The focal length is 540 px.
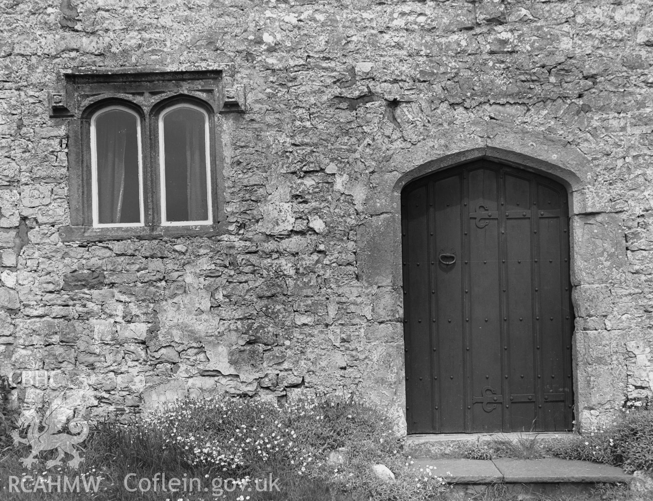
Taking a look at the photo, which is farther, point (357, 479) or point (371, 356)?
point (371, 356)

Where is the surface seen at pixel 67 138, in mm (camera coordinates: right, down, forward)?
(-2178, -940, 4527)

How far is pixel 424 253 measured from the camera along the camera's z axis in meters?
4.61

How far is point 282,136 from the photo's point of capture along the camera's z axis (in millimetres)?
4477

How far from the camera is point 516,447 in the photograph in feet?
13.9

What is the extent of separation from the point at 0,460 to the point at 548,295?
14.7ft

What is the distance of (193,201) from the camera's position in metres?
4.66

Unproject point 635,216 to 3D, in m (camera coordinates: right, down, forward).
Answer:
(2.47, -0.27, 4.30)

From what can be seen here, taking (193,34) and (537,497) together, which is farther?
(193,34)

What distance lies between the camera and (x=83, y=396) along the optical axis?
4445 mm

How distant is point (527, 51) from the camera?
438 cm

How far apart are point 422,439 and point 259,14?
3.77 meters

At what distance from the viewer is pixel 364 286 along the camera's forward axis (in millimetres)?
4395

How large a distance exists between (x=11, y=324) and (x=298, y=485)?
2.76 meters

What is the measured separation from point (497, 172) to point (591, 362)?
172 cm

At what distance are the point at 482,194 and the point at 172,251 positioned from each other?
267 centimetres

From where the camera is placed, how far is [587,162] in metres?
4.33

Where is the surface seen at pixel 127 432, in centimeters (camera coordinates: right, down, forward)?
(-157, 143, 423)

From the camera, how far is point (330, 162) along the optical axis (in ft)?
14.6

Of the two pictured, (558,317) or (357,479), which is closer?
(357,479)

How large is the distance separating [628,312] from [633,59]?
2045 millimetres
